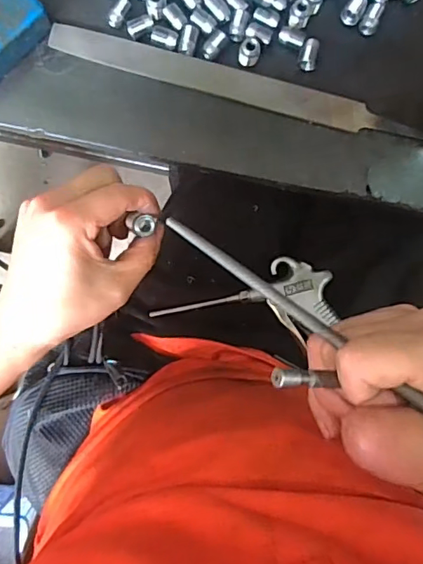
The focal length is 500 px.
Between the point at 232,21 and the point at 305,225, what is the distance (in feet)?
0.645

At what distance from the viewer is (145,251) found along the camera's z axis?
0.302m

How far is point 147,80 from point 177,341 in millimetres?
229

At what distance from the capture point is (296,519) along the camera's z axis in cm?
27.3

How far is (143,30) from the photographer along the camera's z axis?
0.375 m

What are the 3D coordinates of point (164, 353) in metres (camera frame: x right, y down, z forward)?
(-0.045, 0.064, 0.461)

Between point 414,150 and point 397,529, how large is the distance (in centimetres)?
26.9

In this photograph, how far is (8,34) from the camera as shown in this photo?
0.352 m

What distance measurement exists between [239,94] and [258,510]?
292 mm

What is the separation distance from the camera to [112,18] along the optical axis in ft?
1.231

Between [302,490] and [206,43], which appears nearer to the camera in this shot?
[302,490]

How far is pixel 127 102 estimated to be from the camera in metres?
0.387

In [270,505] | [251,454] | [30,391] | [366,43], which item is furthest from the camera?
[30,391]

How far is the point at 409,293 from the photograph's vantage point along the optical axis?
44.2 centimetres

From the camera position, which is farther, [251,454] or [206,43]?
[206,43]

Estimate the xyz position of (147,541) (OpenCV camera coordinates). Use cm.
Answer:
(-3.2, 12.7, 25.2)

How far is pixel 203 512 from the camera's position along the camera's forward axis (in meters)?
0.273

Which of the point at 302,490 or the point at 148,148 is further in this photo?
the point at 148,148

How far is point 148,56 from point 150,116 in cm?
4.5

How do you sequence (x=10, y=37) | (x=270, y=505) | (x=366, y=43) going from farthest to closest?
1. (x=366, y=43)
2. (x=10, y=37)
3. (x=270, y=505)

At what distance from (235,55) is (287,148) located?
0.274ft

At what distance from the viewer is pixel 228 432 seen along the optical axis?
0.338 m

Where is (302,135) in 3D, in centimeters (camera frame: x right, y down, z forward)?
(7.1, -11.6, 39.1)
